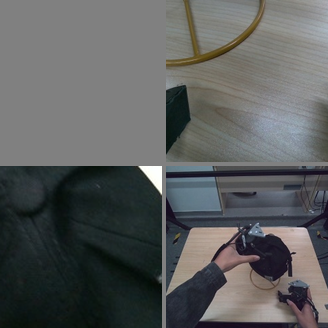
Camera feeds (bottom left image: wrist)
Q: Is the spot at pixel column 19, row 274 out past 0.3 meters from the camera?
A: no
Q: If I'm looking through this camera, how far away is the cap at column 49, row 258 in m? No need to be exact.
A: approx. 0.12 meters
Q: Not the pixel distance, the real one: how far is the spot at pixel column 101, row 268 from the cap at column 49, row 258 in m? No need to be exact.
A: approx. 0.03 meters
Q: Estimate the real-world distance between the spot at pixel column 72, row 281 and the spot at pixel column 19, row 274. (Unit: m) No need to be exact.
A: approx. 0.02 meters
Q: Under 0.3 meters from the camera, the spot at pixel column 65, row 227?
A: yes
